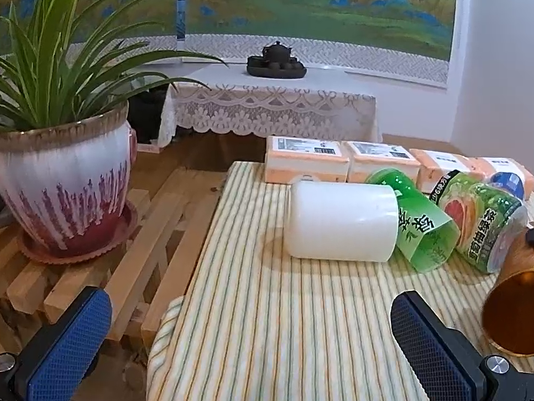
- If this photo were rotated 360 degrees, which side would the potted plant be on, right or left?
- left
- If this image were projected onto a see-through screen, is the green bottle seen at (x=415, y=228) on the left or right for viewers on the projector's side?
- right
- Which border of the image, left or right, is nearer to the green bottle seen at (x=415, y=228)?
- right
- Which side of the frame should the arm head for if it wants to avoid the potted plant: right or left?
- right
